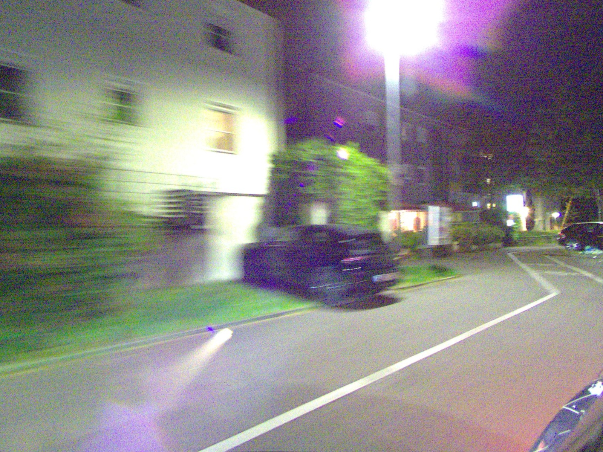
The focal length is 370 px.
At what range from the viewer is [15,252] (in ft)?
12.5

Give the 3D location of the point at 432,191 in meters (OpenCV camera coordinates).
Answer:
(10.07, -2.61, 29.89)

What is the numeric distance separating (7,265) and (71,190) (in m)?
1.37

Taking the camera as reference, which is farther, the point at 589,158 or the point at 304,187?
the point at 589,158

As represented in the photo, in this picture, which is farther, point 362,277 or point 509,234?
point 509,234

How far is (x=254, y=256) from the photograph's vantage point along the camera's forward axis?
8.72 meters

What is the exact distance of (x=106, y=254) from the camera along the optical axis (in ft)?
14.6

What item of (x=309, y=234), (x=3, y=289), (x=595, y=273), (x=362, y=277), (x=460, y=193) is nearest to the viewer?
(x=3, y=289)

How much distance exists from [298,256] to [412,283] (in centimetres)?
301

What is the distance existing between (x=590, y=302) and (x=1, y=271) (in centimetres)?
939

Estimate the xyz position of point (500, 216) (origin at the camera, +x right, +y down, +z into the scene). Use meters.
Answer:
(14.67, -0.67, 28.87)

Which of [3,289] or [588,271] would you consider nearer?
[3,289]

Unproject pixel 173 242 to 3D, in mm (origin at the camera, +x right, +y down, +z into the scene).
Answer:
(-2563, 322, 7318)

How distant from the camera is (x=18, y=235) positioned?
394cm

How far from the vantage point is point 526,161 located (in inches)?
1240

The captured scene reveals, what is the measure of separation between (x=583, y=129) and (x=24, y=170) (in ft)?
71.9

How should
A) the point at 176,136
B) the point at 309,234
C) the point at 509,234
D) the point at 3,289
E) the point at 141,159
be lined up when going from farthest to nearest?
the point at 509,234 → the point at 176,136 → the point at 141,159 → the point at 309,234 → the point at 3,289

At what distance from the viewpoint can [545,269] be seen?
12399 mm

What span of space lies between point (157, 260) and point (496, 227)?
80.1ft

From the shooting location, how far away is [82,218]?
4390mm

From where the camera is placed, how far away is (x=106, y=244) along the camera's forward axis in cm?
459

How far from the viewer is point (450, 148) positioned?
34.4 metres

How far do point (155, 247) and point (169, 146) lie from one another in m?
4.33
